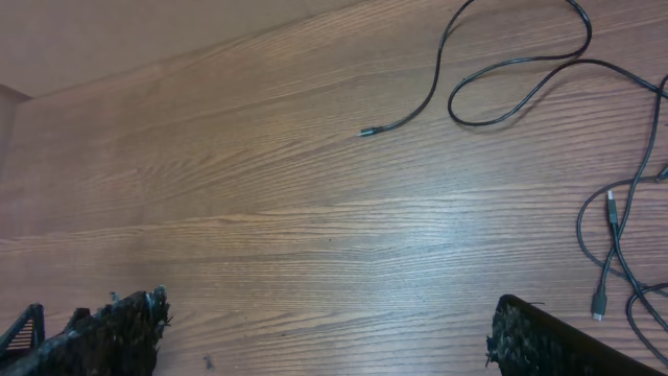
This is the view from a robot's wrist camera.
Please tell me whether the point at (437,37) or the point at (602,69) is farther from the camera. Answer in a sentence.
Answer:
Between the point at (437,37) and the point at (602,69), the one lying at greater depth is the point at (437,37).
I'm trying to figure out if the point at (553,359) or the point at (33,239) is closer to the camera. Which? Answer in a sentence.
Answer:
Comparing the point at (553,359) and the point at (33,239), the smaller distance from the camera belongs to the point at (553,359).
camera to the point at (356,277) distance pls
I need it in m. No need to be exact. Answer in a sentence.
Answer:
The estimated depth of the point at (356,277) from the camera is 0.50 meters.
